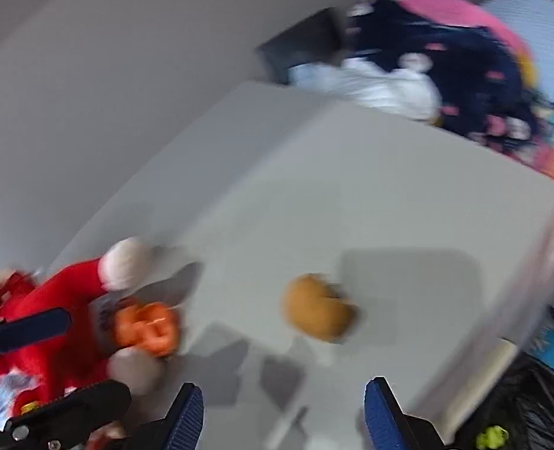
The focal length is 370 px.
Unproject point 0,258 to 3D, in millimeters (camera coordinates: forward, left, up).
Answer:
(439, 420, -26)

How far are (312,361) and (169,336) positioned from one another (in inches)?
4.82

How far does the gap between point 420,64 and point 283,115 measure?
22.1 cm

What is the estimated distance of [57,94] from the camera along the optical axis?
1.346ft

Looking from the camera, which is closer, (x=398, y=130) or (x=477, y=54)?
(x=398, y=130)

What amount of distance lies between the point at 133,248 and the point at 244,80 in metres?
0.40

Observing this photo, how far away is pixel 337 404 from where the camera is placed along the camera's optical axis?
0.20 meters

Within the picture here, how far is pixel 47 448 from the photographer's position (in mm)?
89

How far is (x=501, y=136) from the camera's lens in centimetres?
44.4

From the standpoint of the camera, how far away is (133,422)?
256mm

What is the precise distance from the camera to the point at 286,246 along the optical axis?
0.31 metres

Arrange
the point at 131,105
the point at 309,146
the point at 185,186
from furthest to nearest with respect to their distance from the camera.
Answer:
the point at 131,105
the point at 185,186
the point at 309,146

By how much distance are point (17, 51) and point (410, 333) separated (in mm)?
539

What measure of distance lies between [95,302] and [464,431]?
673 millimetres

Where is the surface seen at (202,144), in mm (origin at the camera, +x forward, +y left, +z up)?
(487, 101, 113)

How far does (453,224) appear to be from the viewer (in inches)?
9.92

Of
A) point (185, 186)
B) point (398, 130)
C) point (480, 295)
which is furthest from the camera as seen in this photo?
point (185, 186)

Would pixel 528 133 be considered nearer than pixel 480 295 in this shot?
No

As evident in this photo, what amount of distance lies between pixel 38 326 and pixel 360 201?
0.26 meters

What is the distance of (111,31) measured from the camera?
416 millimetres

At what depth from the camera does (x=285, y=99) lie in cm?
47.0

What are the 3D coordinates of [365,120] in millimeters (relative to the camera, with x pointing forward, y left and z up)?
(373, -93, 115)

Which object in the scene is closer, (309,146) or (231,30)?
(309,146)
